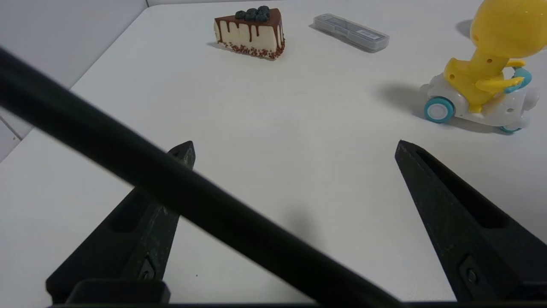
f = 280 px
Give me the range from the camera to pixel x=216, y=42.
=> approx. 41.4 cm
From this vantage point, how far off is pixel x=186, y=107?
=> approx. 29.8 cm
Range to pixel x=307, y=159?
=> approx. 23.7 cm
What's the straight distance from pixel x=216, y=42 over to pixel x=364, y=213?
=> approx. 33.9 cm
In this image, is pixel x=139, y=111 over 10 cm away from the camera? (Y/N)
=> Y
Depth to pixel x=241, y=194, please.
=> approx. 21.4 cm
